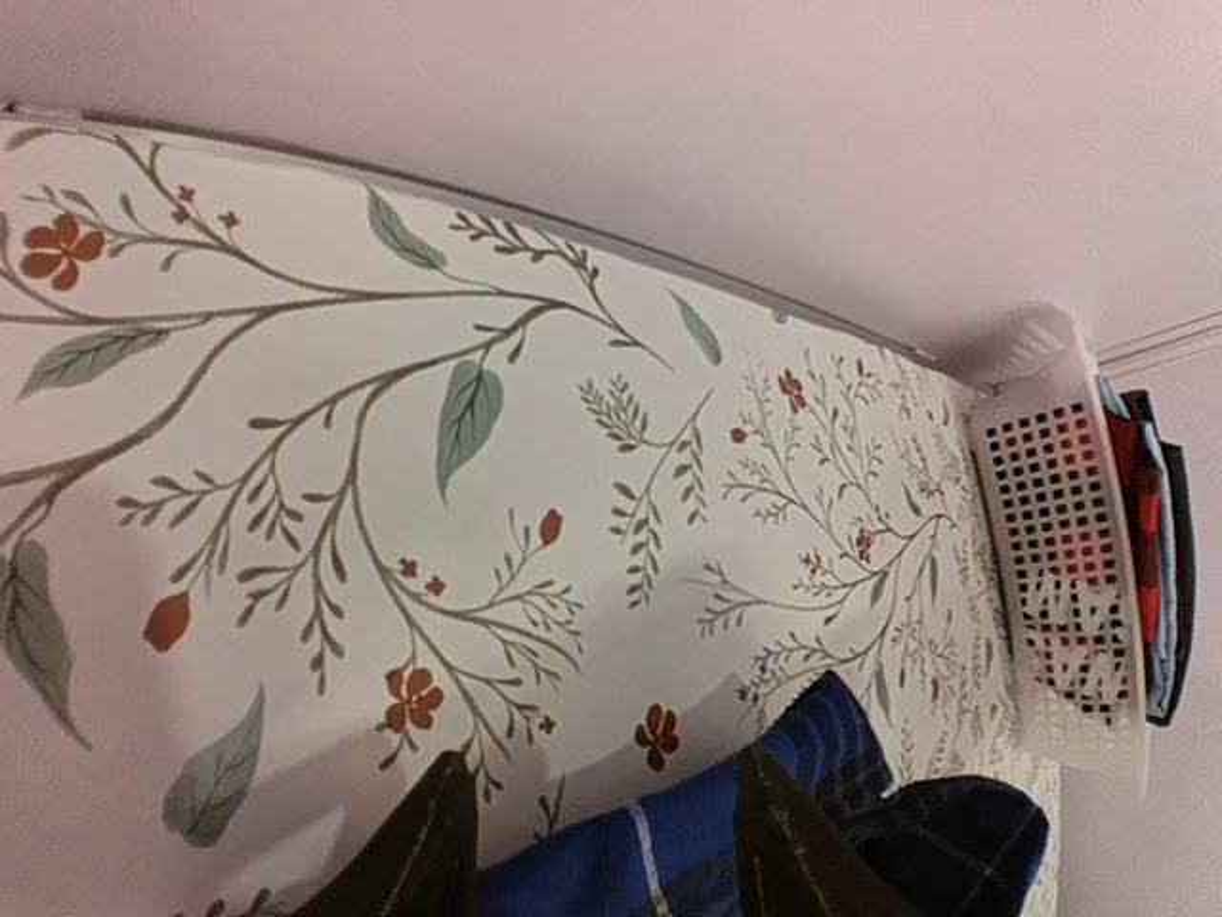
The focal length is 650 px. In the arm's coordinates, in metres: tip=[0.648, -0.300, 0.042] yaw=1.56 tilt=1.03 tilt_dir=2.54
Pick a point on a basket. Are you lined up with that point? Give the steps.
Basket: at (1041, 444)
Spot straight below the gripper: (469, 752)
Offset right in the image: about 0.377 m
Offset up in the image: about 0.147 m
Image right, in the arm's axes = (cos(yaw), sin(yaw)) = (cos(1.56), sin(1.56)) = (0.011, 1.000)
Image up, in the arm's axes = (-sin(yaw), cos(yaw)) = (-1.000, 0.011)
Move = offset right * image right + offset up * image up = 0.377 * (0.011, 1.000) + 0.147 * (-1.000, 0.011) = (-0.143, 0.379) m
New position = tip + move = (0.648, -0.300) + (-0.143, 0.379) = (0.505, 0.079) m
Length of the move = sqrt((-0.143)^2 + 0.379^2) = 0.405 m
Lined up (within 0.02 m)? 0.405 >= 0.02, so no
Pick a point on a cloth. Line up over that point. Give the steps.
Cloth: at (961, 841)
Spot straight below the gripper: (469, 752)
Offset right in the image: about 0.142 m
Offset up in the image: about -0.045 m
Image right, in the arm's axes = (cos(yaw), sin(yaw)) = (cos(1.56), sin(1.56)) = (0.011, 1.000)
Image up, in the arm's axes = (-sin(yaw), cos(yaw)) = (-1.000, 0.011)
Move = offset right * image right + offset up * image up = 0.142 * (0.011, 1.000) + (-0.045) * (-1.000, 0.011) = (0.047, 0.142) m
New position = tip + move = (0.648, -0.300) + (0.047, 0.142) = (0.695, -0.158) m
Length of the move = sqrt(0.047^2 + 0.142^2) = 0.150 m
Lined up before moving (within 0.02 m)? 0.150 >= 0.02, so no
